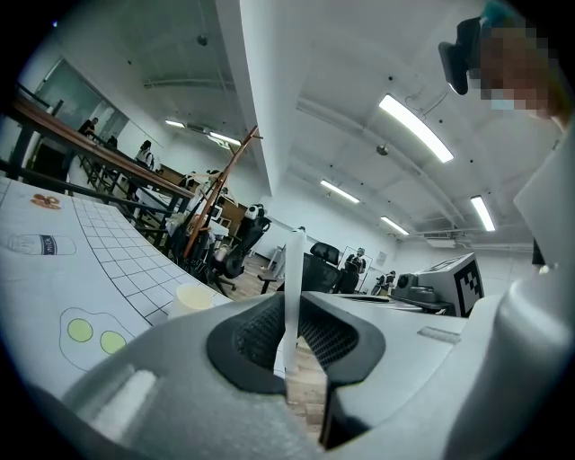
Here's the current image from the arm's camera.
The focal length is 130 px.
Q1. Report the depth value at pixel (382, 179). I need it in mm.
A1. 3008 mm.

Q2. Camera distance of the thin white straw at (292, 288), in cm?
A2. 9.3 cm.

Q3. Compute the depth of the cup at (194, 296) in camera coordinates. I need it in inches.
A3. 9.3 in.

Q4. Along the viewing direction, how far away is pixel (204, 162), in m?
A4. 4.287 m.

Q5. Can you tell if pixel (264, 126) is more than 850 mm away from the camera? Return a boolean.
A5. True

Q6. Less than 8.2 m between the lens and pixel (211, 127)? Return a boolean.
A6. True

